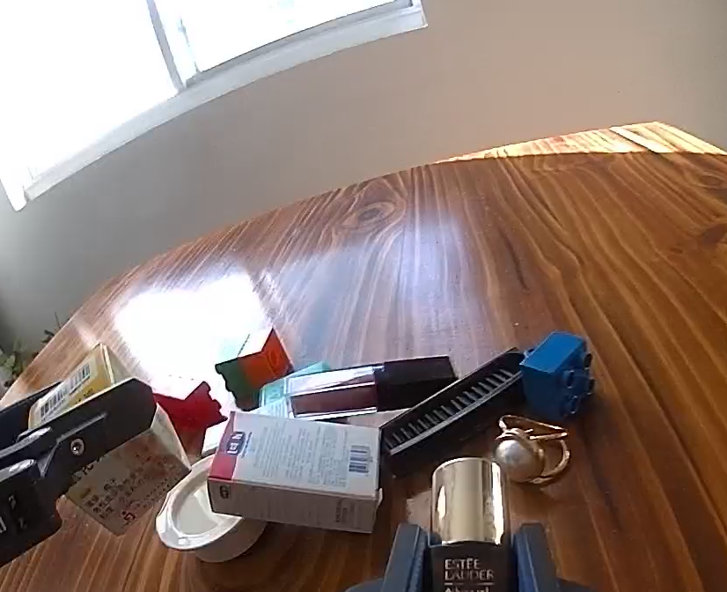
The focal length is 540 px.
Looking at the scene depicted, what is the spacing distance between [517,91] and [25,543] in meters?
1.321

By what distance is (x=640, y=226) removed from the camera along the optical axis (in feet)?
1.347

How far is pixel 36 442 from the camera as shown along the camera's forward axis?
135 millimetres

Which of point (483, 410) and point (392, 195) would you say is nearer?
point (483, 410)

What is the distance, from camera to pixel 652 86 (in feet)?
3.766

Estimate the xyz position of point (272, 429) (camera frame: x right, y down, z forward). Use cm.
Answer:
(-4.4, 6.1, 24.7)

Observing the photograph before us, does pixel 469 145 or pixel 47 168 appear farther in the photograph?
pixel 47 168

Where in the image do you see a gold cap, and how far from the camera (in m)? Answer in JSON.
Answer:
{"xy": [468, 501], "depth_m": 0.112}

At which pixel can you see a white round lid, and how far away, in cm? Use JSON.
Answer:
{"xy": [205, 520], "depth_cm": 24.4}

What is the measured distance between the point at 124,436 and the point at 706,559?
214 millimetres

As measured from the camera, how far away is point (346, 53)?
48.80 inches

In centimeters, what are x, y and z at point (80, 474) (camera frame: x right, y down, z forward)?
(-10.8, 5.9, 17.4)

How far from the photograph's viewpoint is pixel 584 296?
340 millimetres

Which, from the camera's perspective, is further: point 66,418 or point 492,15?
point 492,15

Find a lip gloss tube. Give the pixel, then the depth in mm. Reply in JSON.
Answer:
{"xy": [372, 388], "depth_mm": 277}

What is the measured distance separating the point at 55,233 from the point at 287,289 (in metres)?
1.375

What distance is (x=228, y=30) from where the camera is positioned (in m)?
1.339

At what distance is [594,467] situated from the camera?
0.698 ft

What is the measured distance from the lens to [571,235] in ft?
1.418

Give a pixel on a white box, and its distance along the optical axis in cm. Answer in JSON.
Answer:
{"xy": [302, 476], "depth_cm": 22.2}

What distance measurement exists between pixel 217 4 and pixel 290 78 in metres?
0.352

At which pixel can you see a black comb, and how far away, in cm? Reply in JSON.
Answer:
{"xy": [456, 410], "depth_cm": 26.2}

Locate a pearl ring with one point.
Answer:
(531, 458)
